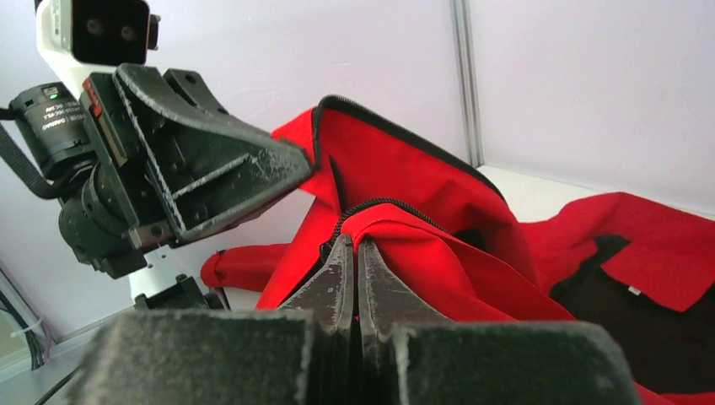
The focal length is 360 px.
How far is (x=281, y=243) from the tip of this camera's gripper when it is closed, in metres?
0.67

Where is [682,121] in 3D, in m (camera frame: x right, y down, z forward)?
(0.517, -0.129, 0.577)

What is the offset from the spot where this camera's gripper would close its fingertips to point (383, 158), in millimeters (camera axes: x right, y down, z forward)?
(14, -40, 43)

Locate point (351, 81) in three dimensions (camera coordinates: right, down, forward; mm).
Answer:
(-20, -263, 790)

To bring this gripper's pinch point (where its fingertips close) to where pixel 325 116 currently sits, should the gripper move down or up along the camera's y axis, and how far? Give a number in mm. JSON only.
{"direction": "up", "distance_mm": 59}

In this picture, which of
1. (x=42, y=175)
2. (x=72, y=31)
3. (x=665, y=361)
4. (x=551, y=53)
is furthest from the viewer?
(x=551, y=53)

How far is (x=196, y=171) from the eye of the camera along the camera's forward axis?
197mm

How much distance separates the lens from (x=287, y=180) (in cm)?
17.3

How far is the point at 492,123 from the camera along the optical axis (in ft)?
3.01

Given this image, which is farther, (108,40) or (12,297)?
(12,297)

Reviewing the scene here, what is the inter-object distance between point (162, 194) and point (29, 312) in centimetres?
63.2

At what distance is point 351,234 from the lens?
0.14 metres

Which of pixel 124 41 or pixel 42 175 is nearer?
pixel 124 41

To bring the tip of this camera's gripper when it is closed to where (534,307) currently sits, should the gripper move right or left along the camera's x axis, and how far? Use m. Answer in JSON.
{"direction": "right", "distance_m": 0.079}

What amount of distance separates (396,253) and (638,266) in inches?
19.57

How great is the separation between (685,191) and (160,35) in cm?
92.3

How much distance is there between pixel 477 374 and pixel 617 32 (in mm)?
778

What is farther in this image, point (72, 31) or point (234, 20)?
point (234, 20)

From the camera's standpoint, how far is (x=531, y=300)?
0.16 meters

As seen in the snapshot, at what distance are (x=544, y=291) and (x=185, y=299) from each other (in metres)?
0.45

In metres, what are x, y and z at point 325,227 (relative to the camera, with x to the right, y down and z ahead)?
(-0.016, 0.012, 0.169)

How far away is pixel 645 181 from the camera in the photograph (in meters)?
0.65

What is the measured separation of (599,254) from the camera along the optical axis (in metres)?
0.51

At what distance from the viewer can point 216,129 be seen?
0.594ft

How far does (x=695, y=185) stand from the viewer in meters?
0.59

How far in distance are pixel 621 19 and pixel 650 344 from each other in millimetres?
518

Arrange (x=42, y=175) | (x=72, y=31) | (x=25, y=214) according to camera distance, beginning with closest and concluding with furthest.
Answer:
(x=72, y=31) < (x=42, y=175) < (x=25, y=214)
